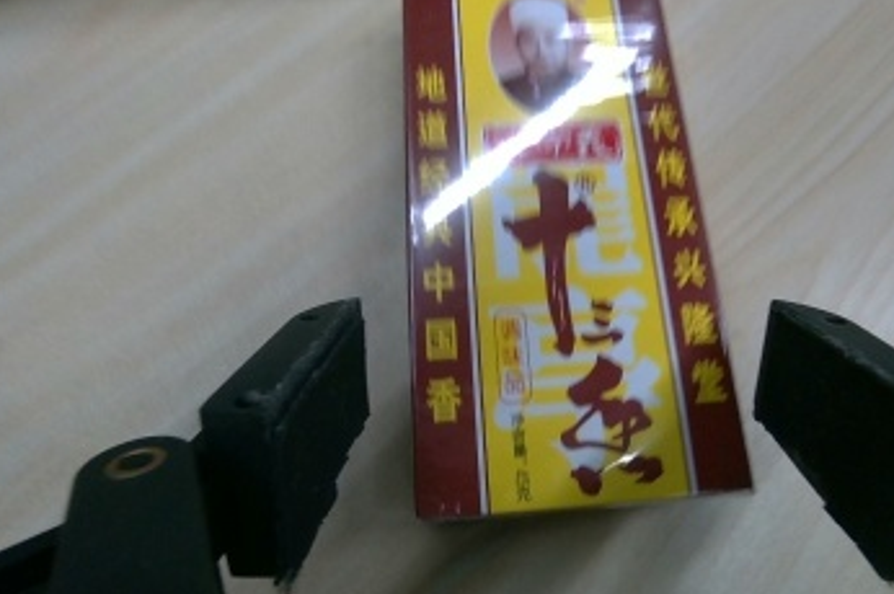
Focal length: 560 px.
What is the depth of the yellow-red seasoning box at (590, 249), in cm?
11.1
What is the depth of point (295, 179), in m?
0.14
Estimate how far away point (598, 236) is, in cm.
11.2
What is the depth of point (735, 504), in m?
0.12
